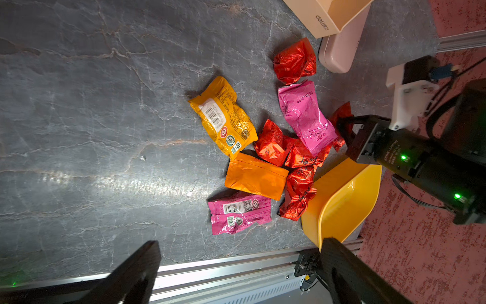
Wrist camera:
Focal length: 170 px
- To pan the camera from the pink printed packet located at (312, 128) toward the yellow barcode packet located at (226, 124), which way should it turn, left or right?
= left
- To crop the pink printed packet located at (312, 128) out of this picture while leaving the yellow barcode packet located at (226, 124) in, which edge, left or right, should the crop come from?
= right
